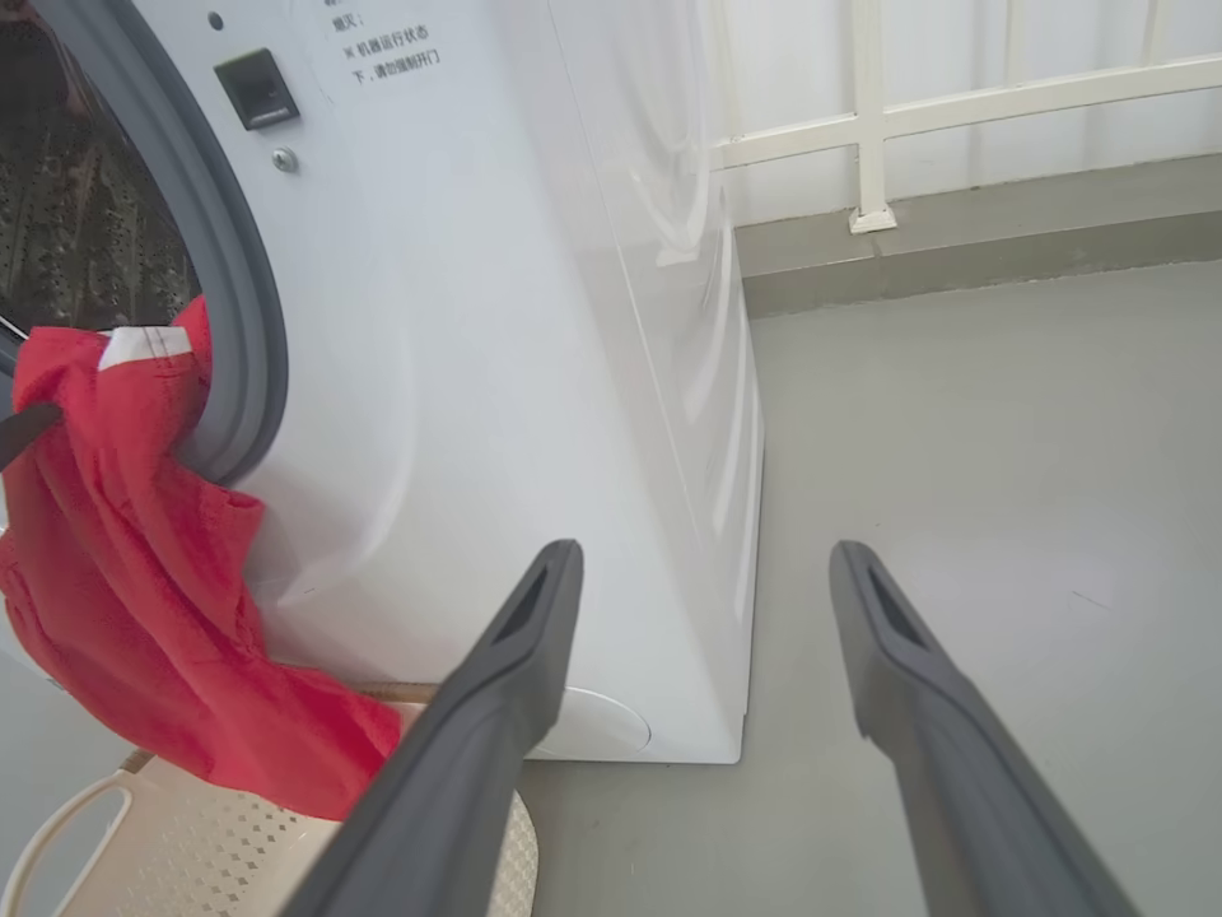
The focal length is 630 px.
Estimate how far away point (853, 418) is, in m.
0.742
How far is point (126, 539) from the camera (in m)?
0.291
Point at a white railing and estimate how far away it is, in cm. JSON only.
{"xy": [1016, 91], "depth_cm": 85.2}
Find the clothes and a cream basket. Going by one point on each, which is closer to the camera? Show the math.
Clothes: pixel (129, 562), depth ≈ 29.7 cm
Cream basket: pixel (190, 848), depth ≈ 42.4 cm
Compare the depths: 29.7 < 42.4
Answer: clothes
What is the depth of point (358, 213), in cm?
22.3
